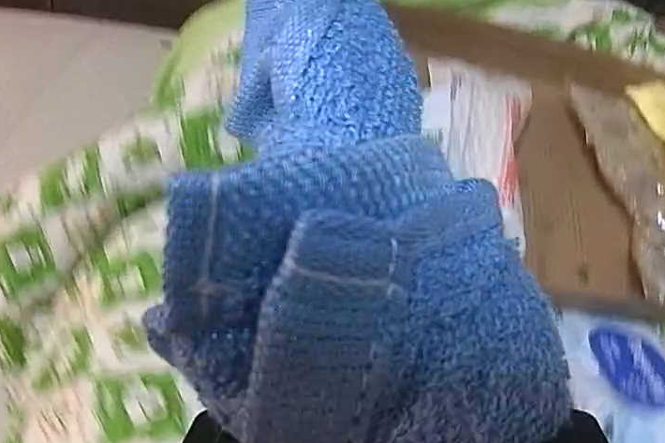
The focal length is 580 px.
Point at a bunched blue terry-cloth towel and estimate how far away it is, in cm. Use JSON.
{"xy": [346, 288], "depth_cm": 6.2}
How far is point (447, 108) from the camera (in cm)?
33.9
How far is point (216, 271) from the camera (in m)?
0.064
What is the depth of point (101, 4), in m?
1.163
